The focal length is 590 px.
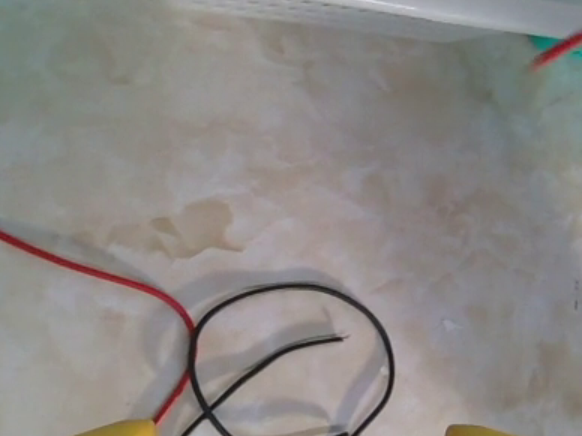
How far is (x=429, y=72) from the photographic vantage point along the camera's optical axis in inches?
14.40

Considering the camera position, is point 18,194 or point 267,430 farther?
point 267,430

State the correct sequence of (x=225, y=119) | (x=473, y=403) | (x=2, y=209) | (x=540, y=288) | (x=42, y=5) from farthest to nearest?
(x=540, y=288), (x=473, y=403), (x=225, y=119), (x=42, y=5), (x=2, y=209)

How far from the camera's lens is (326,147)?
1.055ft

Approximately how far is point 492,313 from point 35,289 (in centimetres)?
25.8

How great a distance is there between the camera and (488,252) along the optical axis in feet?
1.195

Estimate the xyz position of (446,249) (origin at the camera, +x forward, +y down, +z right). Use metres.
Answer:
(0.349, 0.019, 0.092)

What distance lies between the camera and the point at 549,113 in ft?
1.356

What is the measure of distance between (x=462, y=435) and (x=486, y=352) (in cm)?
28.8

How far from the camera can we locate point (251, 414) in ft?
0.908

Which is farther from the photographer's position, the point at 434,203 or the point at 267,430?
the point at 434,203

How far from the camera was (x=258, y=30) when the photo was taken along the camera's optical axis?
0.313m

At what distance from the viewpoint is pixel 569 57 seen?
432 mm

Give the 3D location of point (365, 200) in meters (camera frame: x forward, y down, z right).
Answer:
(0.328, -0.010, 0.041)

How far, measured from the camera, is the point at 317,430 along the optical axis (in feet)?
0.957

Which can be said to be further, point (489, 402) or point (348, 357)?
point (489, 402)

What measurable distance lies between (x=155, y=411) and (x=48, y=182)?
110 millimetres

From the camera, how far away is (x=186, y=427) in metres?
0.262

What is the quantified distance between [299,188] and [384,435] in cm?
13.9

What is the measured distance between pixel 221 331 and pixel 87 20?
0.513 ft

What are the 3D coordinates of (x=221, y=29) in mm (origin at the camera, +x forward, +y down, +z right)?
(303, -96, -35)

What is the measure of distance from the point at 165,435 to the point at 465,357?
0.592ft

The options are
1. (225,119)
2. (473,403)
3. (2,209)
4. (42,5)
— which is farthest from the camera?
(473,403)
